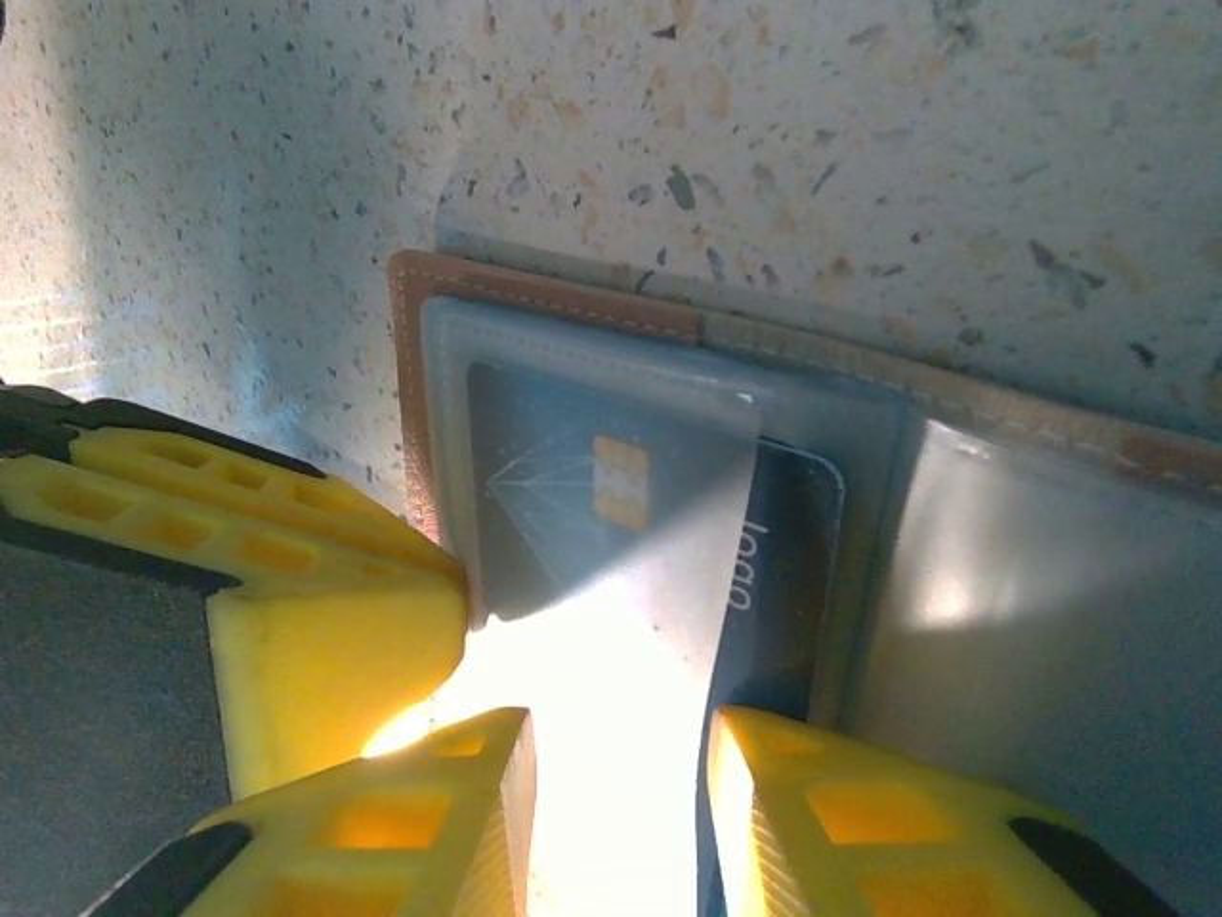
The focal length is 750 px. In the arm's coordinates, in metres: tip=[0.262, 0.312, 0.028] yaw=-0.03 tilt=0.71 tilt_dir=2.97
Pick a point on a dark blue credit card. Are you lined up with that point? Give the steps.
Dark blue credit card: at (783, 554)
Where the gripper would land, going straight down: (676, 700)
Error right in the image ~ 0.015 m
Error up in the image ~ 0.026 m
Image right, in the arm's axes = (cos(yaw), sin(yaw)) = (cos(-0.03), sin(-0.03)) = (1.000, -0.030)
Image up, in the arm's axes = (-sin(yaw), cos(yaw)) = (0.030, 1.000)
Move = error right * image right + error up * image up = 0.015 * (1.000, -0.030) + 0.026 * (0.030, 1.000) = (0.016, 0.026) m
Target = tip + move = (0.262, 0.312) + (0.016, 0.026) = (0.278, 0.338) m
Length of the move = sqrt(0.016**2 + 0.026**2) = 0.031 m
Lined up (within 0.02 m)? 0.031 >= 0.02, so no
